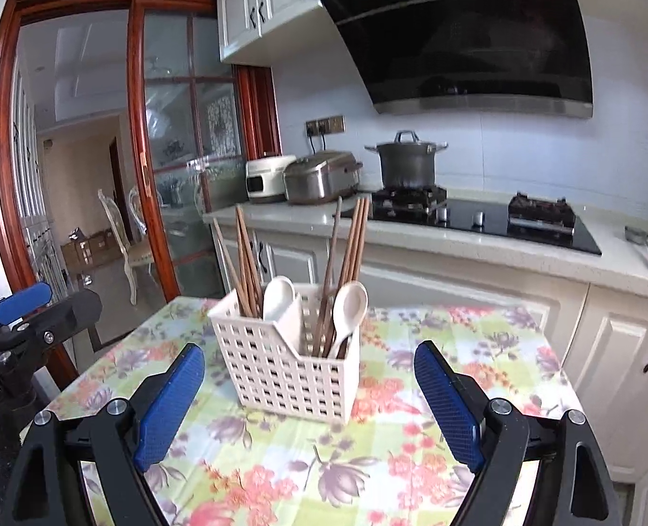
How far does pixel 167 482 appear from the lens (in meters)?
0.222

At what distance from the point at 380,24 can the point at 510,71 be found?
48.5cm

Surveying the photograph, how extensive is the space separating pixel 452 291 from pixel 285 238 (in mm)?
602

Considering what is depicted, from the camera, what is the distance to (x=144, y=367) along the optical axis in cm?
42.2

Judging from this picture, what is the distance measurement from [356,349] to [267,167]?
1.175 m

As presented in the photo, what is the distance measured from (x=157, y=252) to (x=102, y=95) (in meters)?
4.049

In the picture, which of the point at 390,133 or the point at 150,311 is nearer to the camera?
the point at 390,133

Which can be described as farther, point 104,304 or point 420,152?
point 104,304

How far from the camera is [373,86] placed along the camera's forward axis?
103.1cm

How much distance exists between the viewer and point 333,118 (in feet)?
4.543

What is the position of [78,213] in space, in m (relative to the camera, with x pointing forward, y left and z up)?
(3.925, 4.480, 0.956)

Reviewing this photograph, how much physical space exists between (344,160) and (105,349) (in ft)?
6.702

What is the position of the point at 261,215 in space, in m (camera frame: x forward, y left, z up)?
(1.128, 0.243, 0.186)

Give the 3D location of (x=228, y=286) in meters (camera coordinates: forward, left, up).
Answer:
(1.464, 0.491, -0.120)

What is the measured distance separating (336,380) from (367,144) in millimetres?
1264

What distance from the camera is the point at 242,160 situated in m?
1.691

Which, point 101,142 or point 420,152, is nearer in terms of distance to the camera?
point 420,152

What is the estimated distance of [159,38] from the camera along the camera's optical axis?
1062 millimetres

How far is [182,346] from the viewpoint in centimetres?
48.4

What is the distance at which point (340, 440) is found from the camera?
0.289 metres

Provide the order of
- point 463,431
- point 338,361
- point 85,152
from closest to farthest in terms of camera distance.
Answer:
point 463,431
point 338,361
point 85,152

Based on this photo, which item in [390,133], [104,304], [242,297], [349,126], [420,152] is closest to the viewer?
[242,297]

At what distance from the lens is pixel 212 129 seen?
147.7 centimetres
